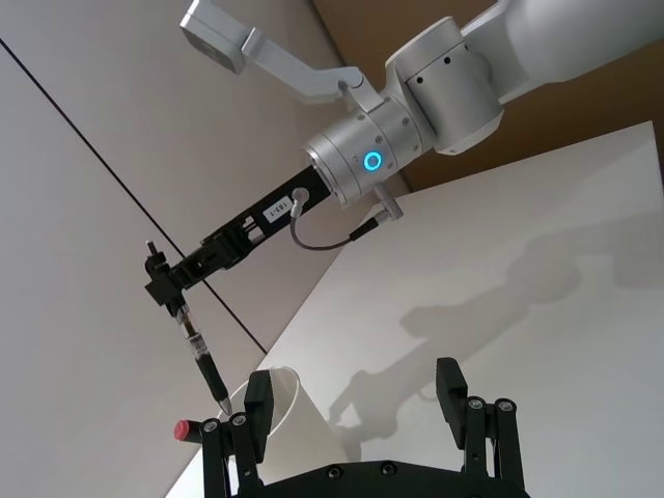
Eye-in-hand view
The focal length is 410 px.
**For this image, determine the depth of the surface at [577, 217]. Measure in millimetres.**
514 mm.

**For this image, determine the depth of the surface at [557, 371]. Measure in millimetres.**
354 mm.

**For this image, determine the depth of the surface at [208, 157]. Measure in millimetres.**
600 mm.

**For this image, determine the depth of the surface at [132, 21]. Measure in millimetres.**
544 mm.

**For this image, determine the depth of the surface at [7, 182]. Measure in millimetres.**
421 mm.

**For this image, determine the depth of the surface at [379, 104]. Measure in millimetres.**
303 mm.

